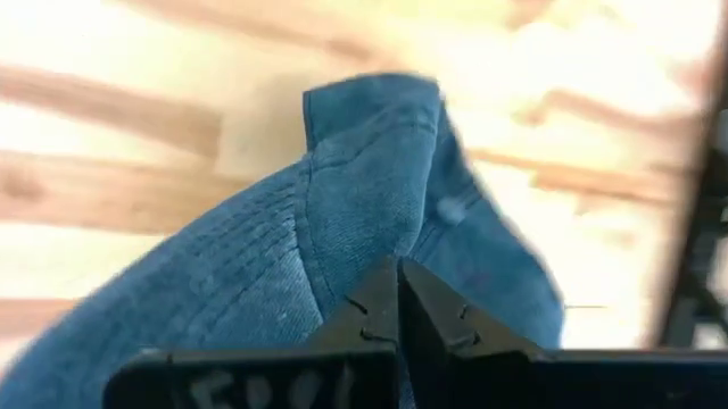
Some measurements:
Q1. Camera-to-point at (270,71) range (millimeters)? Digits only.
A1. 260

Q2. Depth ordering question: the point at (89,75) in front of the point at (121,384) relative to the camera? (Y/N)
A2. N

Q3. Tell me the distance between the point at (121,384) and the point at (38,66). (in millimeters) Digits only.
A3. 259

Q4. what depth is the point at (166,163) at
(in millimeters) Digits only.
A4. 247

